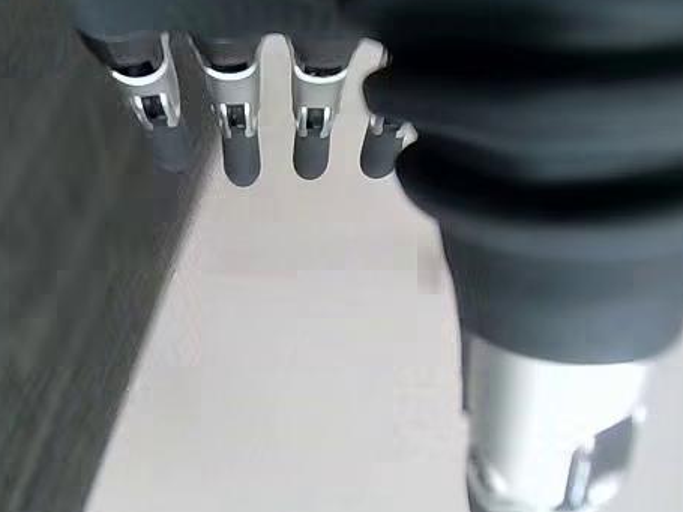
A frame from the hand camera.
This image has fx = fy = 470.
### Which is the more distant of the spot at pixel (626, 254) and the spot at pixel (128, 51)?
spot at pixel (128, 51)

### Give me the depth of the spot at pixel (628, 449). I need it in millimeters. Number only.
65

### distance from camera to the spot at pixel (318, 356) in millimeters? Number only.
464

